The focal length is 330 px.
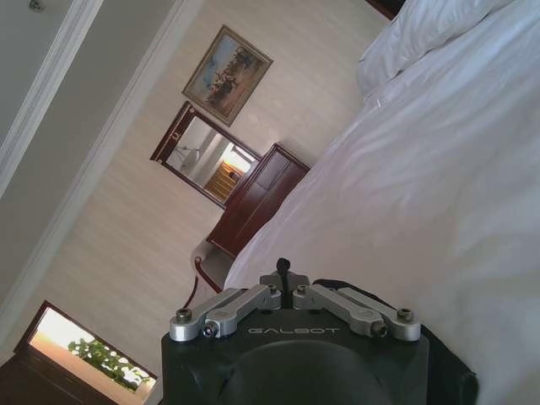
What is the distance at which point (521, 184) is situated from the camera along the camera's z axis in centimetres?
22.8

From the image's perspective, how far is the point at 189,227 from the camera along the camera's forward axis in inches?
146.75

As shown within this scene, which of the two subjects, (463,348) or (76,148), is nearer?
(463,348)

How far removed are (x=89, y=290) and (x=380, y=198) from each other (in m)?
4.348

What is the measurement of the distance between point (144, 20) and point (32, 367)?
4.270 m

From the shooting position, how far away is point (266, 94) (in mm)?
3363

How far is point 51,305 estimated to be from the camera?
408.7cm

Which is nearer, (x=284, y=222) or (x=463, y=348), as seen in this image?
(x=463, y=348)

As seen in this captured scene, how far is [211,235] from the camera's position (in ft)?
10.614

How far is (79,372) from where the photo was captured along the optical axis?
173.32 inches

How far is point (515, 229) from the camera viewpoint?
211 millimetres

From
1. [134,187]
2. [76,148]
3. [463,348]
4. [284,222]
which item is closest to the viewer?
[463,348]

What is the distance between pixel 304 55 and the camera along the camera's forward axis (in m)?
3.253

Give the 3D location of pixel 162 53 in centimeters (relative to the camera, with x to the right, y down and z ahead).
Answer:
(-106.1, -156.5, 337.2)

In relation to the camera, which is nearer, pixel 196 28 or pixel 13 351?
pixel 196 28

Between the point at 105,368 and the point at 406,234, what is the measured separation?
211.39 inches

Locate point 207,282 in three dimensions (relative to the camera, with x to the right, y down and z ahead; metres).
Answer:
(-0.530, 0.698, 3.028)

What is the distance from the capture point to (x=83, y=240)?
387.9 cm

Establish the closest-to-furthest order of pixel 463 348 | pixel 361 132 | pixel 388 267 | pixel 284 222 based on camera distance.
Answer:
pixel 463 348, pixel 388 267, pixel 361 132, pixel 284 222

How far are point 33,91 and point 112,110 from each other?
964 millimetres

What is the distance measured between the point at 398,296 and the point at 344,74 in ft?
10.913

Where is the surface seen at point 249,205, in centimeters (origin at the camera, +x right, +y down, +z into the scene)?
(-15.7, -0.4, 314.3)

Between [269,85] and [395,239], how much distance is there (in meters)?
3.231
